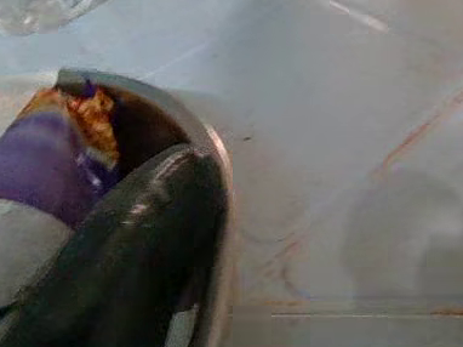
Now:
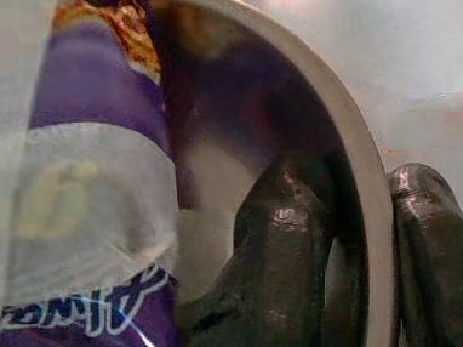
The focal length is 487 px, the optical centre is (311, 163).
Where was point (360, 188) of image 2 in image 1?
moved
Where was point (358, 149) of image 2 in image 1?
moved
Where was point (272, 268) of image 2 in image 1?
on the gripper
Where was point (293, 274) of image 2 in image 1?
on the gripper
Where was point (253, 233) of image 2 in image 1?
on the gripper
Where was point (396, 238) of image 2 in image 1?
on the gripper
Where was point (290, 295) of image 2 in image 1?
on the gripper
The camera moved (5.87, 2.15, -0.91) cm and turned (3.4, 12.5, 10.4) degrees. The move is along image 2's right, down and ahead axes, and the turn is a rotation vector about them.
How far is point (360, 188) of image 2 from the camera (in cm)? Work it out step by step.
Same point in image 1: it moved, so can't triangulate
Depth ≈ 8.4 cm
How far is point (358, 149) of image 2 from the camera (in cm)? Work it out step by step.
Same point in image 1: it moved, so can't triangulate
Depth ≈ 9.0 cm
